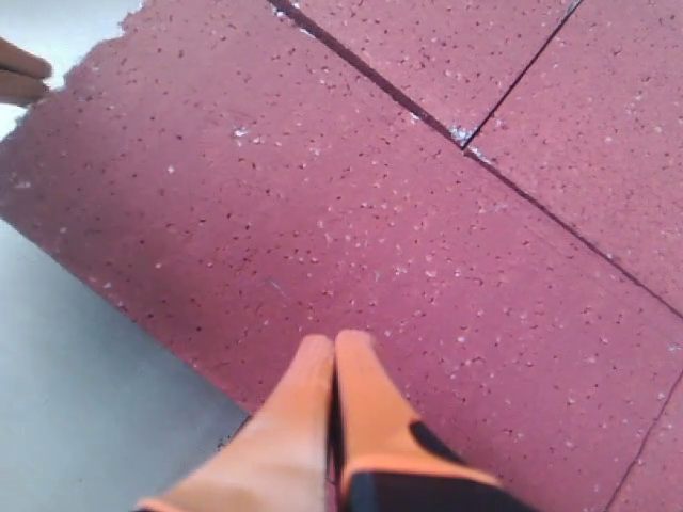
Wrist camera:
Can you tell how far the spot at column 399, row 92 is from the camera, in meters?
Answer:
It's 0.196 m away.
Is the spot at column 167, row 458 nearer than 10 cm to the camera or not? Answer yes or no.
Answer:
no
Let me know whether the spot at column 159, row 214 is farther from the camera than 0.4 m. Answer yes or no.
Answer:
no
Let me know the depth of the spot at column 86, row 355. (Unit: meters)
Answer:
Close to 0.211 m.
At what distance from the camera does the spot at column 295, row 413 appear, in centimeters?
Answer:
Maybe 8.2 cm.
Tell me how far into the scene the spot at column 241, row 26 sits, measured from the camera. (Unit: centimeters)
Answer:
I'd say 19.5 cm.
